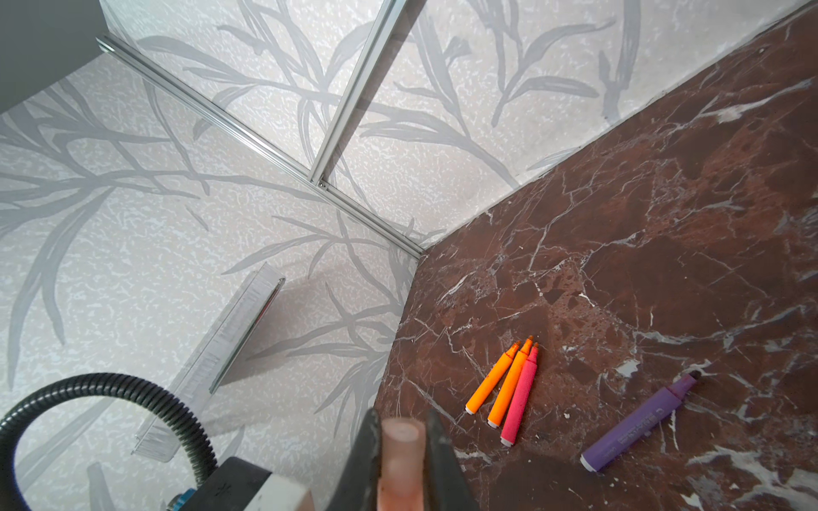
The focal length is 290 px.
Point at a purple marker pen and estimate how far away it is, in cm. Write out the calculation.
Pixel: (666, 400)
Edges: (585, 467), (700, 372)
Apparent size = √((700 − 585)² + (467 − 372)²) = 149 px
Actual size ≈ 12.3 cm
Distance from the camera = focal length × actual size / apparent size = 290 × 12.3 / 149 = 23.9 cm
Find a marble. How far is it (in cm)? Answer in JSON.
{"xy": [649, 258], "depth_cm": 32.0}
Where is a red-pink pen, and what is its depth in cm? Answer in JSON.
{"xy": [529, 369], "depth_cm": 36.6}
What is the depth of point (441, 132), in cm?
62.2
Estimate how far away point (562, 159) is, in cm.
54.6
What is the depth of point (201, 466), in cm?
14.2
